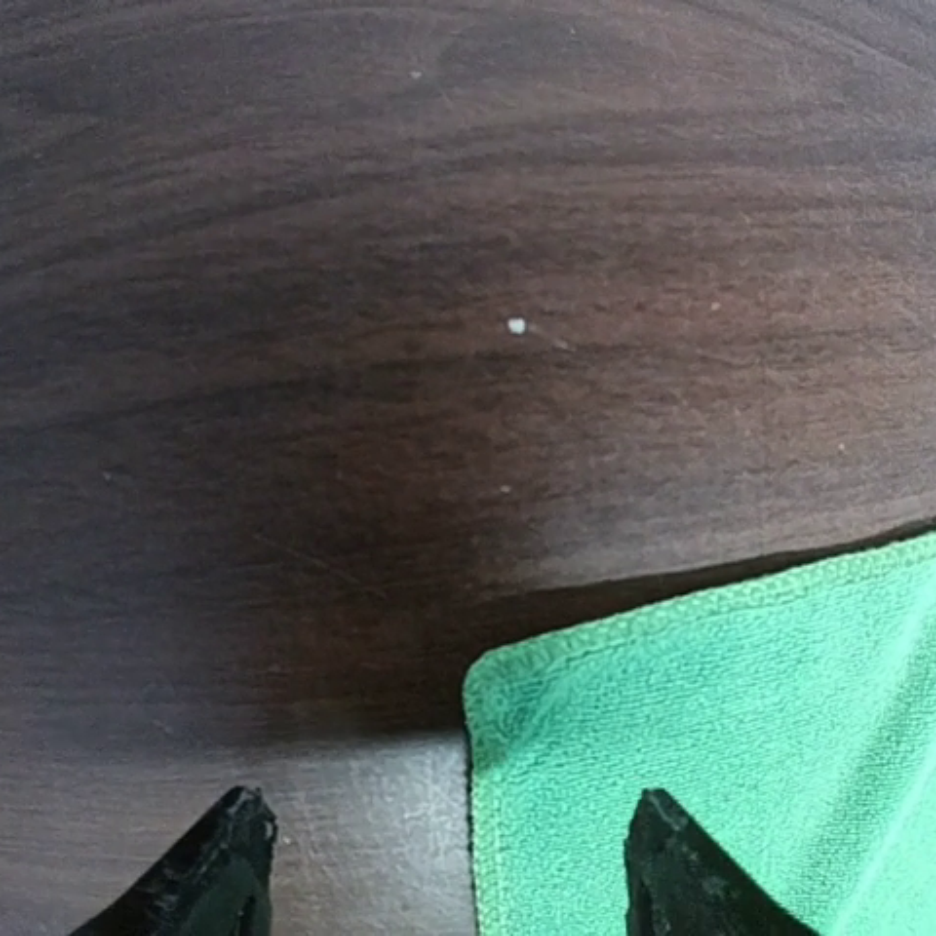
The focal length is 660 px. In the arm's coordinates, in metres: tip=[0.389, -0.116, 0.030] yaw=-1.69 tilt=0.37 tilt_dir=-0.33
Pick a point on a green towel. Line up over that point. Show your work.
Green towel: pixel (841, 712)
Spot straight below the gripper: (436, 764)
Error right in the picture ≈ 0.089 m
Error up in the picture ≈ 0.002 m
Picture right, in the arm's axes = (cos(yaw), sin(yaw)) = (cos(-1.69), sin(-1.69)) = (-0.119, -0.993)
Picture up, in the arm's axes = (-sin(yaw), cos(yaw)) = (0.993, -0.119)
Move = error right × picture right + error up × picture up = 0.089 × (-0.119, -0.993) + 0.002 × (0.993, -0.119) = (-0.009, -0.089) m
New position = tip + move = (0.389, -0.116) + (-0.009, -0.089) = (0.380, -0.205) m
Length of the move = √((-0.009)² + (-0.089)²) = 0.089 m
Already lined up (within 0.02 m)? 0.089 ≥ 0.02, so no
